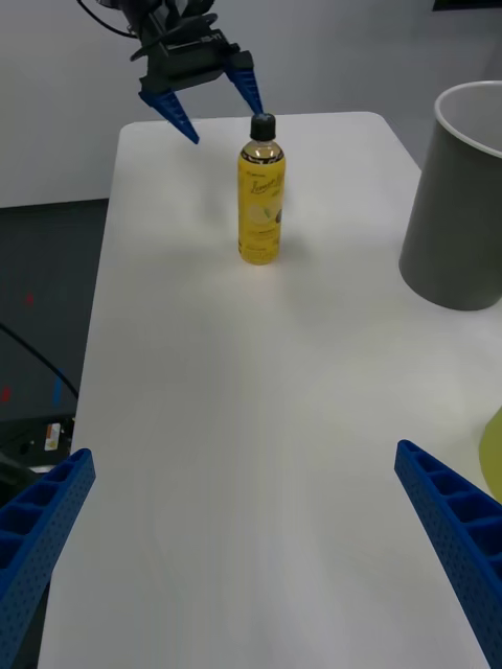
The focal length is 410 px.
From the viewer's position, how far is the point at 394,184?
0.755m

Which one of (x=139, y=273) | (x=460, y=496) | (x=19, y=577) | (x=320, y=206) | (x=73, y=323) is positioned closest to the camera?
(x=19, y=577)

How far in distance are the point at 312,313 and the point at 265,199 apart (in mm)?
158

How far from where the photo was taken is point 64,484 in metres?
0.132

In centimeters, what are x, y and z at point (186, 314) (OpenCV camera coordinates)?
(-7.7, -3.0, 53.1)

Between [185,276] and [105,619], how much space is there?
1.309ft

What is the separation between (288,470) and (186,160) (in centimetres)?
59.6

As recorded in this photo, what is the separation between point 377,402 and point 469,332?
0.185 metres

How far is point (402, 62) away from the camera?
1604 millimetres

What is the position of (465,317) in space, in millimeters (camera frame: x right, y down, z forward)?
(302, -28, 563)

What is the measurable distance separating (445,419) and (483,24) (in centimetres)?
186.7

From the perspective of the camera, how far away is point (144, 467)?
40.7 cm

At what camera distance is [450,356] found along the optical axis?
52.1 centimetres

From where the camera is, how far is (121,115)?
5.141 feet

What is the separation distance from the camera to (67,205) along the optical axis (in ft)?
6.117

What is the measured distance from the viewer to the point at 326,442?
437 millimetres

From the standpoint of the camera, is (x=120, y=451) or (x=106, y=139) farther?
(x=106, y=139)

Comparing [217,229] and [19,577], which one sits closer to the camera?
[19,577]

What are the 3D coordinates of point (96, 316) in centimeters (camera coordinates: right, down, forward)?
(-19.0, -2.7, 52.0)

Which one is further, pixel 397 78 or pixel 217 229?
pixel 397 78

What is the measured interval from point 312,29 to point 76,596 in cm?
177.5

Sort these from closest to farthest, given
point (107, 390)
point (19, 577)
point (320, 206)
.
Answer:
point (19, 577)
point (107, 390)
point (320, 206)

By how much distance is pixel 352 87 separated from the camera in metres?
1.638
